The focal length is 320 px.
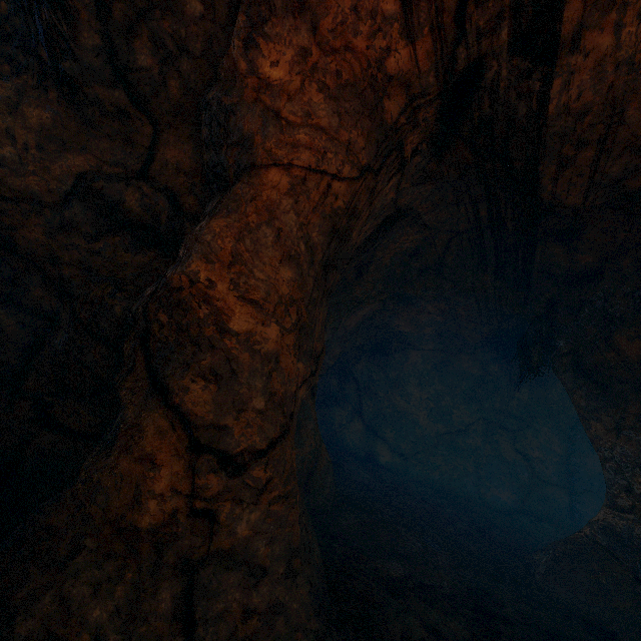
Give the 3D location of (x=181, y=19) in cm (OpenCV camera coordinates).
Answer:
(-127, -275, 293)

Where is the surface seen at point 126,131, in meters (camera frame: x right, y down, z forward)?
(-2.04, -1.99, 3.38)

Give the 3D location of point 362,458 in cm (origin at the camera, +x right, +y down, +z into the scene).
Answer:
(135, 447, 1040)

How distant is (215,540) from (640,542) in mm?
6120

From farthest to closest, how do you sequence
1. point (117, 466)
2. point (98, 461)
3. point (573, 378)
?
1. point (573, 378)
2. point (98, 461)
3. point (117, 466)

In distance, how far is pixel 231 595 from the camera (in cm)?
208

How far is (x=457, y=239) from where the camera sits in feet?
18.8

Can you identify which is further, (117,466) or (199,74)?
(199,74)

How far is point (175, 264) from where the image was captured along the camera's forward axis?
2939 mm

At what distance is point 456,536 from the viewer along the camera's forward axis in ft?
19.3

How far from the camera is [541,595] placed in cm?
448

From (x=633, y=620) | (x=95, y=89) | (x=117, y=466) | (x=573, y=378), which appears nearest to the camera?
(x=117, y=466)

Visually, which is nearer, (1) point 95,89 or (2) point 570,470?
(1) point 95,89

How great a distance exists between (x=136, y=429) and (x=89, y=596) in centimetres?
95

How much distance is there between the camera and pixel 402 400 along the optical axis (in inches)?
431

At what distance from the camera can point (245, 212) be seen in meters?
2.57

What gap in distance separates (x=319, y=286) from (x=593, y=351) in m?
4.65

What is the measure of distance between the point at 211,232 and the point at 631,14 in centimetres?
345

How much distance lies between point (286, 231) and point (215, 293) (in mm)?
773

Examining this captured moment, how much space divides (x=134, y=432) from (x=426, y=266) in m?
5.95

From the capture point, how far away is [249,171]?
2.75 metres

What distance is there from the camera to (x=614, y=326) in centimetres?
456
